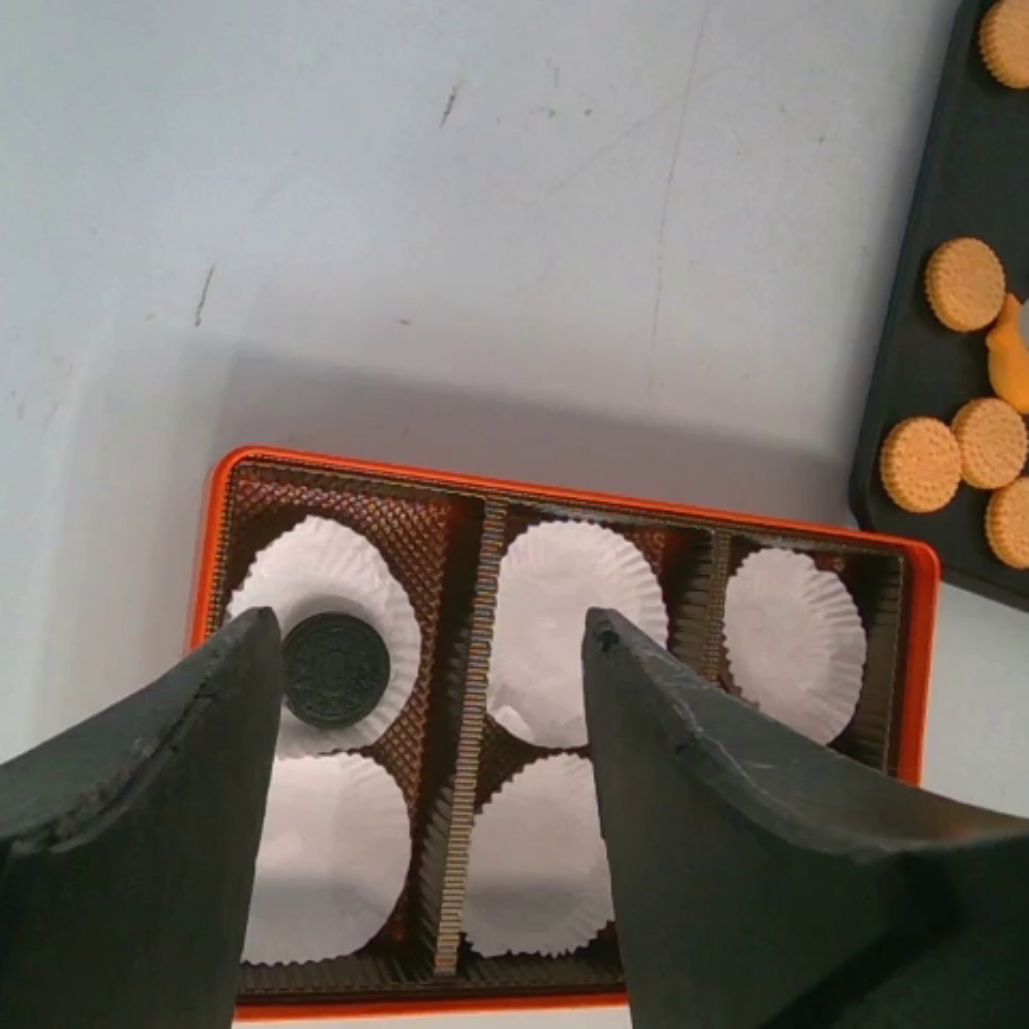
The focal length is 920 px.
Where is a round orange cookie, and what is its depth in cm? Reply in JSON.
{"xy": [918, 461], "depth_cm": 46.8}
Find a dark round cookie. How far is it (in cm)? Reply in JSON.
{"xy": [337, 659], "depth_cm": 36.8}
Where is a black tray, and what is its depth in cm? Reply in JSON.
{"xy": [1012, 166], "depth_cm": 50.7}
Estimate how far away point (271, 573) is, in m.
0.362
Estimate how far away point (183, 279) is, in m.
0.369
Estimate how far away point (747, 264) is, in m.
0.452
